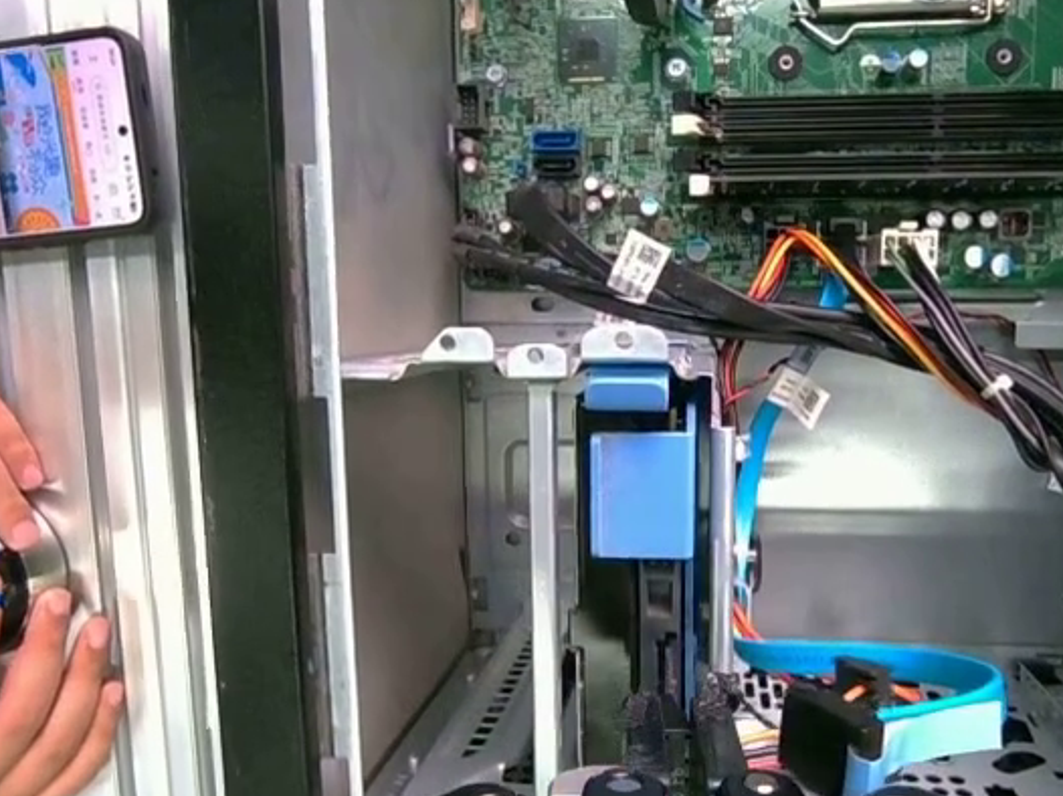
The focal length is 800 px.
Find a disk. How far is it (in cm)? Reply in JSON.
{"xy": [641, 491], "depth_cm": 16.4}
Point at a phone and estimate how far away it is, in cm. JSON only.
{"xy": [61, 134], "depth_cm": 31.8}
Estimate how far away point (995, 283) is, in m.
0.286
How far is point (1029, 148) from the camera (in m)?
0.275
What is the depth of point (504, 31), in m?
0.291
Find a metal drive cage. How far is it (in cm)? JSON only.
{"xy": [508, 354], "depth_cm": 16.2}
